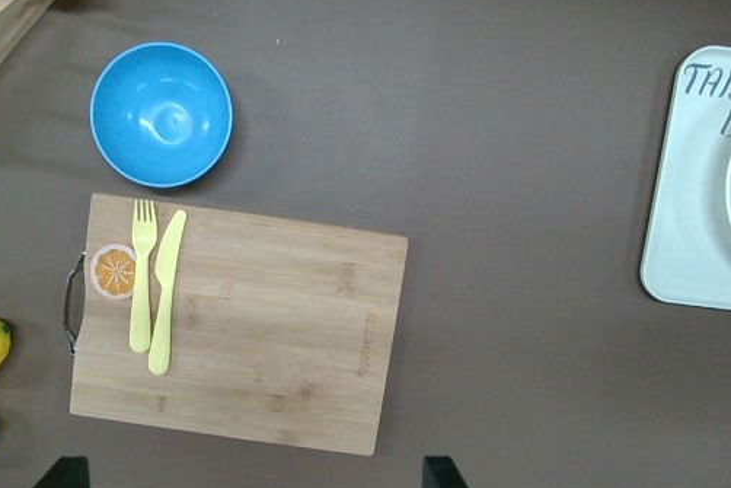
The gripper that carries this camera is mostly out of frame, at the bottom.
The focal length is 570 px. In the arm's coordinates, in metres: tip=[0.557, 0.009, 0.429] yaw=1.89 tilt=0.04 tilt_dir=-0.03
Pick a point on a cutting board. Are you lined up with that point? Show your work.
Cutting board: at (286, 303)
Going straight down, the gripper lands at: (289, 262)
Error right in the picture ≈ -0.004 m
Error up in the picture ≈ -0.043 m
Picture right, in the arm's axes = (cos(yaw), sin(yaw)) = (cos(1.89), sin(1.89)) = (-0.314, 0.949)
Picture up, in the arm's axes = (-sin(yaw), cos(yaw)) = (-0.949, -0.314)
Move = error right × picture right + error up × picture up = -0.004 × (-0.314, 0.949) + (-0.043) × (-0.949, -0.314) = (0.042, 0.010) m
New position = tip + move = (0.557, 0.009) + (0.042, 0.010) = (0.599, 0.019) m
Distance to move = √(0.042² + 0.010²) = 0.043 m
Lined up (within 0.02 m)? 0.043 ≥ 0.02, so no
